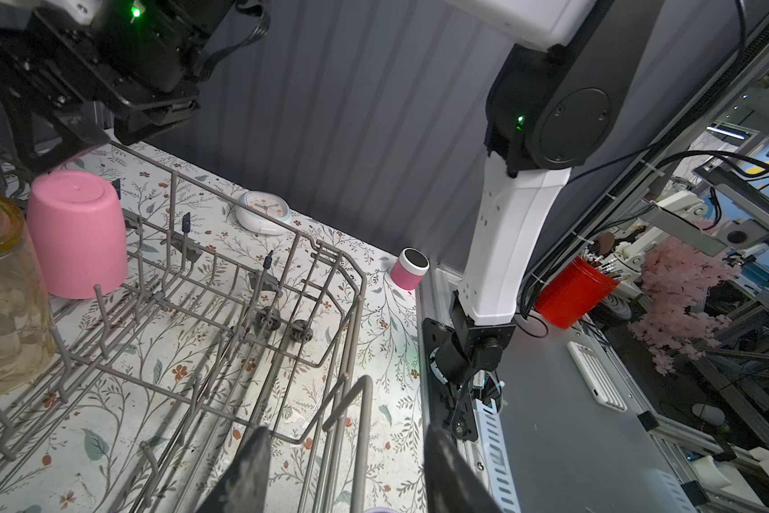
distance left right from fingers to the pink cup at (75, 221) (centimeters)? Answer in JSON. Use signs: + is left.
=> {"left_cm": 23.6}
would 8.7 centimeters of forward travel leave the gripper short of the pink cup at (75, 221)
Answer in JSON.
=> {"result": true}
